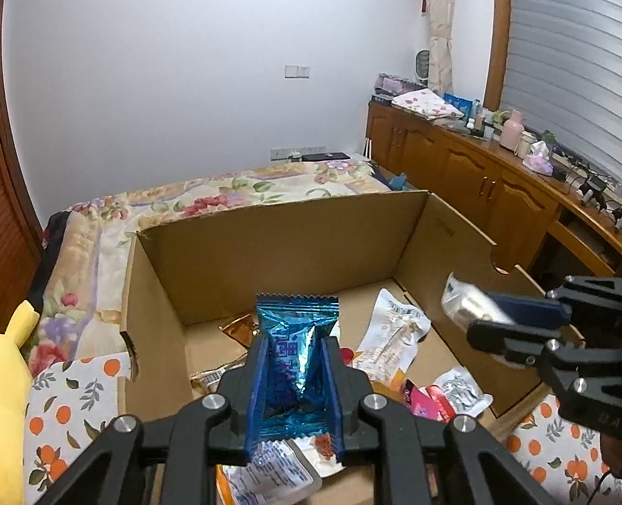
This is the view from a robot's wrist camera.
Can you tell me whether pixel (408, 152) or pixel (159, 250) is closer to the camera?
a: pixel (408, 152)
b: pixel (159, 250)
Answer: b
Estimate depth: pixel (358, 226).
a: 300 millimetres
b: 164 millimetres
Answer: a
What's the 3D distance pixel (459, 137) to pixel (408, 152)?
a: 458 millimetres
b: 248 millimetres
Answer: a
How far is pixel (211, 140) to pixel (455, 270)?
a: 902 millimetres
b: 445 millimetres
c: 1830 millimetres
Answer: c
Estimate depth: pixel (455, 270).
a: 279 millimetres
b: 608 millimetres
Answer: a
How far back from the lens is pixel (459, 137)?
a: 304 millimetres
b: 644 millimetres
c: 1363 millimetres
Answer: c
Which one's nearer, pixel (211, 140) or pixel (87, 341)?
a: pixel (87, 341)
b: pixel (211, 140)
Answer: a
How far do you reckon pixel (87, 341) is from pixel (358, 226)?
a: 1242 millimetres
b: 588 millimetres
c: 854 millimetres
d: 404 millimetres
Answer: b
